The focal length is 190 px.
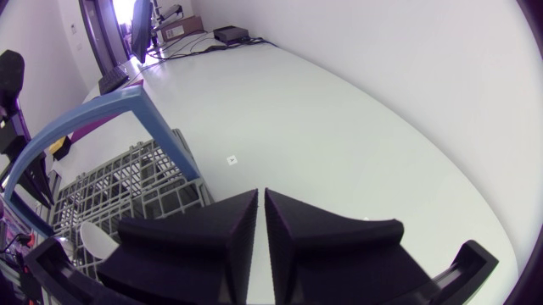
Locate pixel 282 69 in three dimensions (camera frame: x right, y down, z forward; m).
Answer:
(0.058, -0.222, 0.556)

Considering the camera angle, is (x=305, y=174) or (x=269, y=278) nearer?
(x=269, y=278)

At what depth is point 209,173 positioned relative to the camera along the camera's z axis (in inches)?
12.05

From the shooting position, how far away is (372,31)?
0.34 meters

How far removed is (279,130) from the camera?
0.36 metres

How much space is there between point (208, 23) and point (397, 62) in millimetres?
1774

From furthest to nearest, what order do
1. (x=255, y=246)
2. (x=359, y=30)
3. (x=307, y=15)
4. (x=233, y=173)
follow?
(x=307, y=15) → (x=359, y=30) → (x=233, y=173) → (x=255, y=246)

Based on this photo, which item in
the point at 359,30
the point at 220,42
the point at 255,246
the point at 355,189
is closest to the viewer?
the point at 255,246

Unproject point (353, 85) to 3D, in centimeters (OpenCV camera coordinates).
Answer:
(25.1, -16.1, 48.3)

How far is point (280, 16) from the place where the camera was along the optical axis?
24.36 inches

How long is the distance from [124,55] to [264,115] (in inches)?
178.09

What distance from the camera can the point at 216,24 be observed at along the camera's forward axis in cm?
131.8

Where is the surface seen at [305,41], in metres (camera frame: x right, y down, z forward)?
(0.141, -0.342, 0.574)

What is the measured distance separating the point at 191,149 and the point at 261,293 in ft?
0.90

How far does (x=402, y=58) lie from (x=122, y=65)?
4.686 ft

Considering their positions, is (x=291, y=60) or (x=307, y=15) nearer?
(x=307, y=15)

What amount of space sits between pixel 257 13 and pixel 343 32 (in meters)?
0.50

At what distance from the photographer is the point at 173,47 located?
1.00 meters

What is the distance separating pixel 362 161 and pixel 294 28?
0.53m

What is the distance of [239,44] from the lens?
784 mm

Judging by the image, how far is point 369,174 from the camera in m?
0.27

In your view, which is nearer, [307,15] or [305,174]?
[305,174]

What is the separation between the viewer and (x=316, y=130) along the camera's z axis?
1.162 ft
